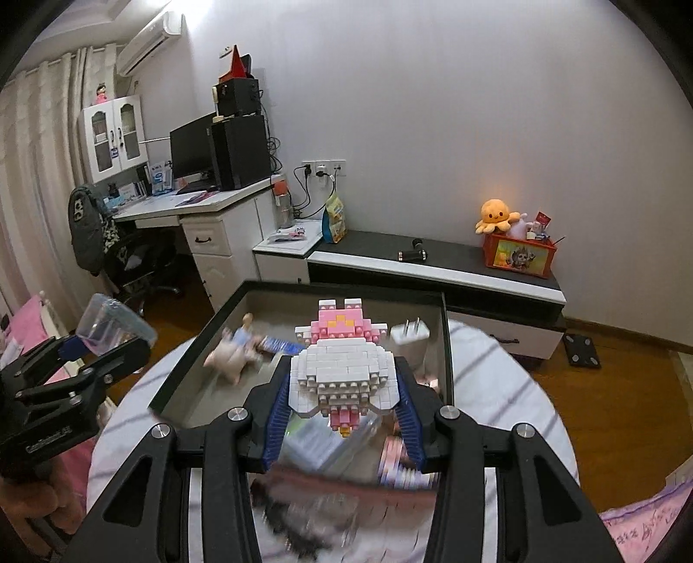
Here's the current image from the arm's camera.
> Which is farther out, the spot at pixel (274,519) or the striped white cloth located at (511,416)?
The striped white cloth located at (511,416)
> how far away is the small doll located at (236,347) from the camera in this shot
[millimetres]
Around 292 millimetres
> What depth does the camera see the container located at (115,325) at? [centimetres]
Around 11.5 centimetres
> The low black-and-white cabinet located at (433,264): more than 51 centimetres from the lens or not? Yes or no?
Yes
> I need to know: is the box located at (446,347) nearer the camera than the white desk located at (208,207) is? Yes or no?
Yes
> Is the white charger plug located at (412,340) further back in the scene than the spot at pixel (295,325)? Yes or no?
No
